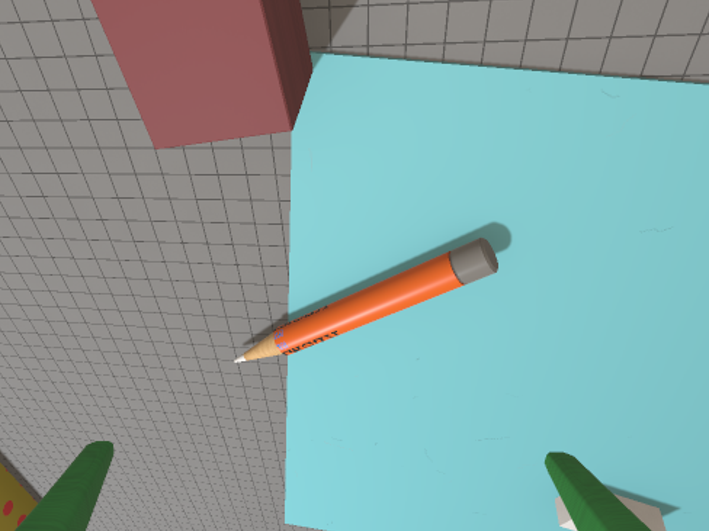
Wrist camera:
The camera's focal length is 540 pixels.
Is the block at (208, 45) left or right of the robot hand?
left

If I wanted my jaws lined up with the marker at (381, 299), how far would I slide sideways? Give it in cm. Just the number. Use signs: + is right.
+3.0

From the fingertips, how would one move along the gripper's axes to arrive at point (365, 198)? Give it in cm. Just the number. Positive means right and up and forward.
(+2.1, +1.9, +12.1)

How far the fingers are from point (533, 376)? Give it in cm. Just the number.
19.0

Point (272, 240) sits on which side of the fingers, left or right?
left

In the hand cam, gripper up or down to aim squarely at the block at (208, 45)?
up

